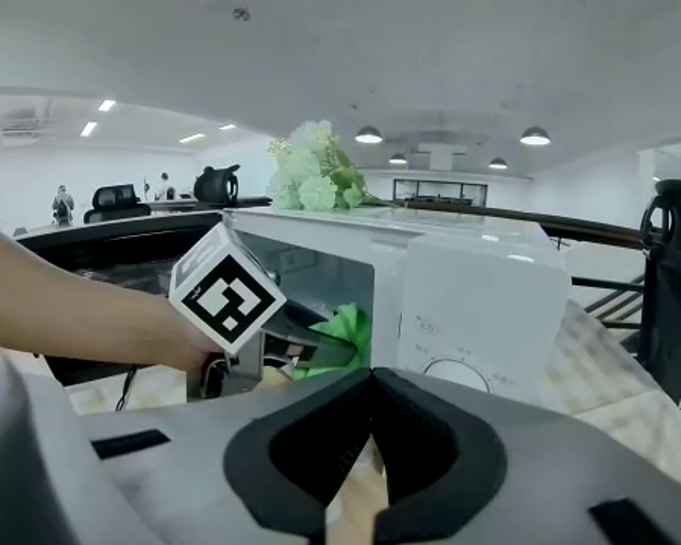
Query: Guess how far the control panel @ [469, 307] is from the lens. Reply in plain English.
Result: The control panel @ [469, 307] is at a depth of 4.0 inches.
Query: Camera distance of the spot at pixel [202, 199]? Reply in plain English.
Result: The camera's distance to the spot at pixel [202, 199] comes out to 38.2 inches.
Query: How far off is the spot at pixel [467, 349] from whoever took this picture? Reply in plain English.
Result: From the lens, the spot at pixel [467, 349] is about 4.1 inches away.
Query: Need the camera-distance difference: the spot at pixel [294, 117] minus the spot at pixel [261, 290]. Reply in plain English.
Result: Relative to the camera, the spot at pixel [294, 117] is deeper than the spot at pixel [261, 290] by 146.8 inches.
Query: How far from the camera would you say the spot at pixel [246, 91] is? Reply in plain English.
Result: The scene depth at the spot at pixel [246, 91] is 110.7 inches.
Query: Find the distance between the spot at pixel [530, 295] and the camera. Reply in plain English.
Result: Seen from the camera, the spot at pixel [530, 295] lies at a depth of 3.1 inches.
